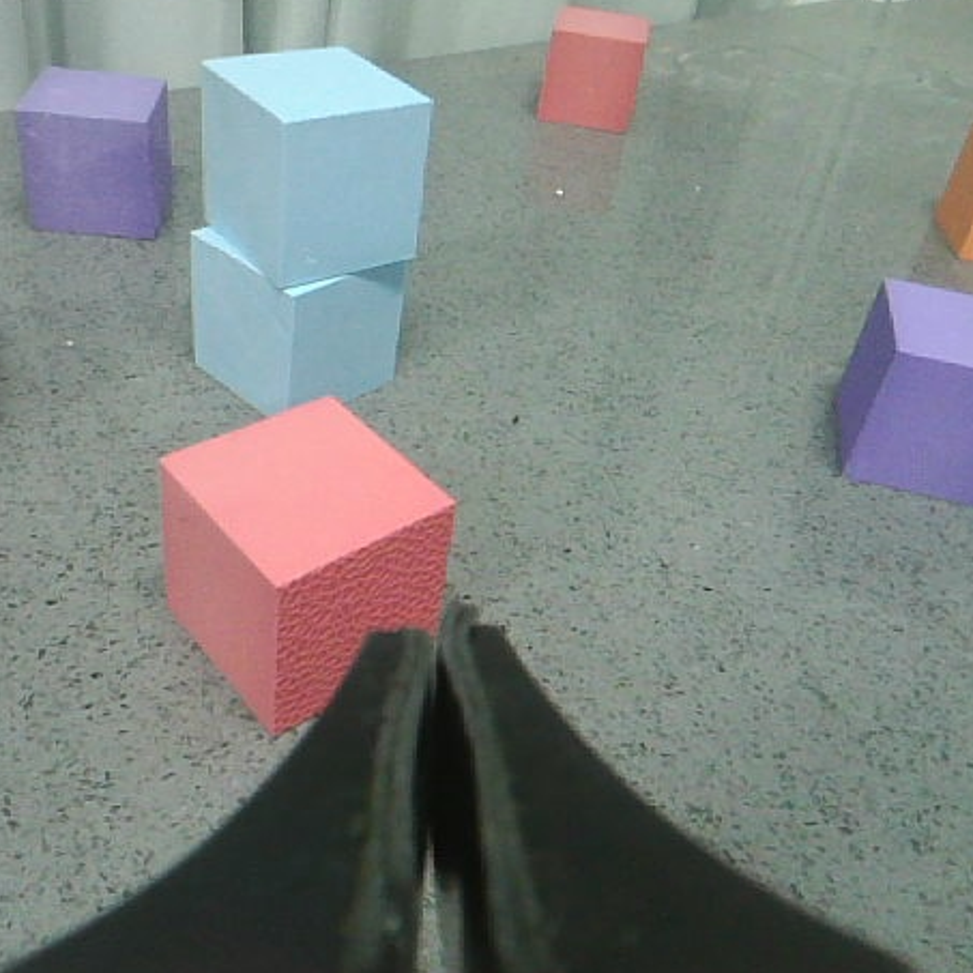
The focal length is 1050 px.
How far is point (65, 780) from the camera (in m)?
0.281
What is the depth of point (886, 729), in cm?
32.6
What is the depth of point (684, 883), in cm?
6.8
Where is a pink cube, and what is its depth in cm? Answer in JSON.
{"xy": [308, 538], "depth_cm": 27.6}
